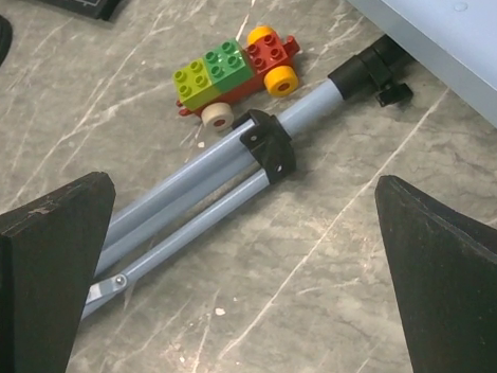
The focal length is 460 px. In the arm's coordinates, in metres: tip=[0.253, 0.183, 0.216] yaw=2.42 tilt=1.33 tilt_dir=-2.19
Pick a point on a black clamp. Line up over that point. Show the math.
Black clamp: at (264, 139)
Going straight down, the gripper lands at: (369, 270)
Offset right in the image ≈ -0.058 m
Offset up in the image ≈ 0.090 m
Image right, in the arm's axes = (cos(yaw), sin(yaw)) = (cos(2.42), sin(2.42)) = (-0.751, 0.661)
Image up, in the arm's axes = (-sin(yaw), cos(yaw)) = (-0.661, -0.751)
Move = offset right * image right + offset up * image up = -0.058 * (-0.751, 0.661) + 0.090 * (-0.661, -0.751) = (-0.016, -0.106) m
Goal = tip + move = (0.253, 0.183) + (-0.016, -0.106) = (0.237, 0.077) m
Length of the move = sqrt((-0.016)^2 + (-0.106)^2) = 0.107 m
Lined up before the move (within 0.02 m)? 0.107 >= 0.02, so no
